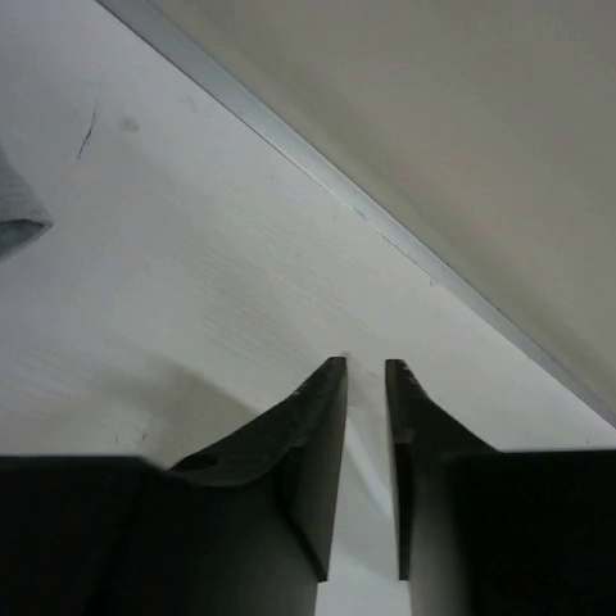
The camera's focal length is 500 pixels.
Does the TCP fall short of the cloth seen at (13, 217) after 100 mm along its heading? Yes or no?
no
can u tell if the cloth seen at (13, 217) is left or right of gripper
left
